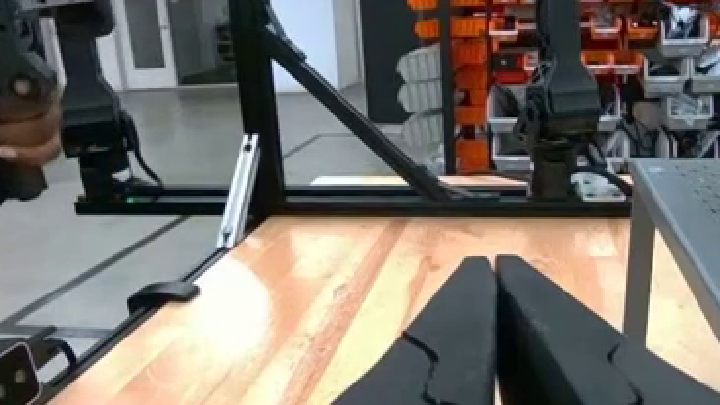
The actual distance between the spot at pixel (x=198, y=353) and the spot at pixel (x=409, y=100) is close to 247.2 centimeters.
The actual distance between the spot at pixel (x=668, y=71) and the spot at pixel (x=261, y=257) is close to 185.2 centimeters.
The actual distance between the spot at pixel (x=190, y=18) and the spot at pixel (x=370, y=333) is close to 470.2 centimeters.
